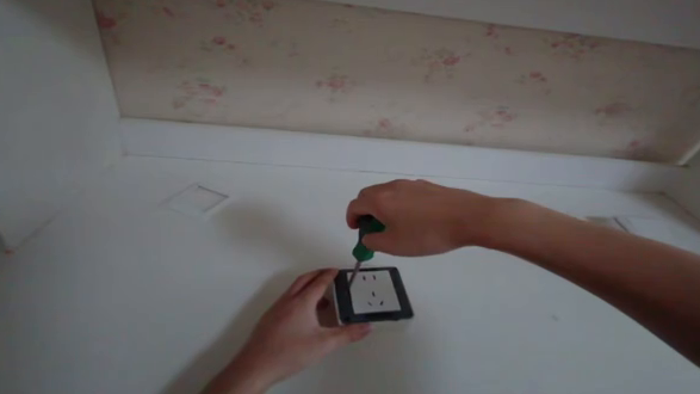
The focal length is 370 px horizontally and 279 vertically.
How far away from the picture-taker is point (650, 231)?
0.765m

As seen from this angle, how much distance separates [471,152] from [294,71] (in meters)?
0.413

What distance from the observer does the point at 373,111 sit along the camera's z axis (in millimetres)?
677

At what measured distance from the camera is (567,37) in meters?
0.556

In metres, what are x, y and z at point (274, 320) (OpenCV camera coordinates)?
(-0.075, 0.160, 0.423)

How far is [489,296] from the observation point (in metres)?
0.518

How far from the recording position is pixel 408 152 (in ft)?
2.417

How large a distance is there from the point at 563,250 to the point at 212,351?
36.0 cm

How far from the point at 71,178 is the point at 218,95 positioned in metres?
0.283

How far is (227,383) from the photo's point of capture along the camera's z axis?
1.239ft

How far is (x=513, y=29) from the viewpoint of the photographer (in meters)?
0.542

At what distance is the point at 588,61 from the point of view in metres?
0.597

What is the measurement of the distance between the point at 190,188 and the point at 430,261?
0.437m

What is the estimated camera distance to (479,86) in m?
0.635

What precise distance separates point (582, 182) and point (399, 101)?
0.473 metres

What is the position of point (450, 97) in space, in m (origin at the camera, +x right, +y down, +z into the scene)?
(0.189, -0.246, 0.652)

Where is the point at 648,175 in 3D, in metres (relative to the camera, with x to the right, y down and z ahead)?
(0.673, -0.065, 0.808)
